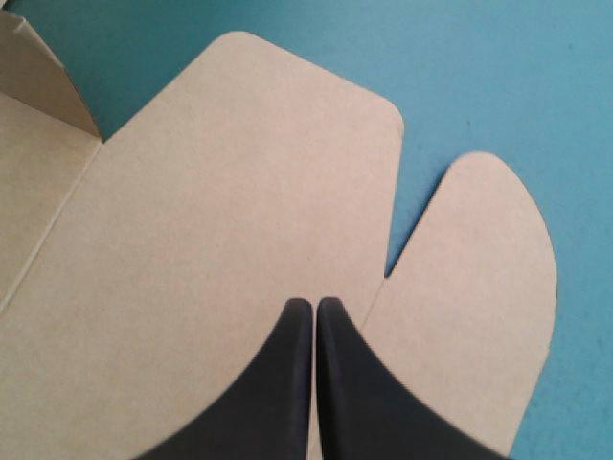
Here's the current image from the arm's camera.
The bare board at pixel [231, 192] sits 28 cm from the camera.
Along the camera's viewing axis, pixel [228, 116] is 29 cm out.
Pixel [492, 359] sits 27 cm from the camera.
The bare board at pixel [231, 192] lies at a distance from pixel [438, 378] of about 16 cm.
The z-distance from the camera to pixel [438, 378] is 27 cm.
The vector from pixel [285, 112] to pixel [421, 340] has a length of 16 cm.
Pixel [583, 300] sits 28 cm from the camera.
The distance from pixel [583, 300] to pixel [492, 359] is 7 cm.
